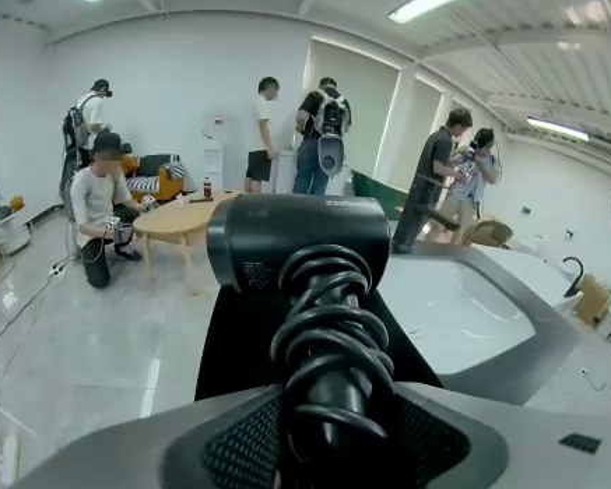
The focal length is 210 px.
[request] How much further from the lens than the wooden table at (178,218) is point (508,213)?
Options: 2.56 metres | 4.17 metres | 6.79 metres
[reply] 2.56 metres
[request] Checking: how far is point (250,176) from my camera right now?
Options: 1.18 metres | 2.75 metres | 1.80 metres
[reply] 2.75 metres
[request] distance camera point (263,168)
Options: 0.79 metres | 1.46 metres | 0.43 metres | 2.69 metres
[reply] 2.69 metres
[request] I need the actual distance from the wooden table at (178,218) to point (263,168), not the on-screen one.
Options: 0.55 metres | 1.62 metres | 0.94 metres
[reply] 1.62 metres
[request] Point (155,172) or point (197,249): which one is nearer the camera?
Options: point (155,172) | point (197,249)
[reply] point (197,249)
